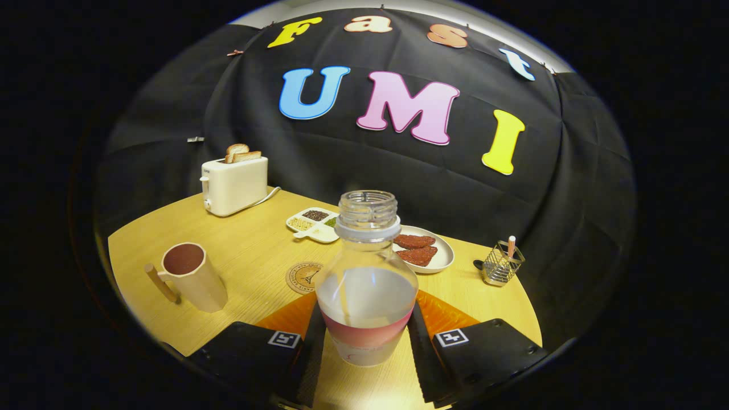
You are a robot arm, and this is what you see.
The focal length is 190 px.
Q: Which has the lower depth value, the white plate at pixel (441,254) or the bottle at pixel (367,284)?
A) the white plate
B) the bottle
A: B
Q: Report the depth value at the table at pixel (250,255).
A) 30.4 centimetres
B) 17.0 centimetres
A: A
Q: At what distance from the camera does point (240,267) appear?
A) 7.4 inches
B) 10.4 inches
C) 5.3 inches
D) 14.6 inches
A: B
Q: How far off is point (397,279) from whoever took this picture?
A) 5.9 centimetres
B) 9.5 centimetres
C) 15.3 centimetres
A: B
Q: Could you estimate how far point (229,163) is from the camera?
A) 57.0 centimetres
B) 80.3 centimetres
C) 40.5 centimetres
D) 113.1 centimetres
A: C
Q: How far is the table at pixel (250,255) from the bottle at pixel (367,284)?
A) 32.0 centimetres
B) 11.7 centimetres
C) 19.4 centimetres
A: A
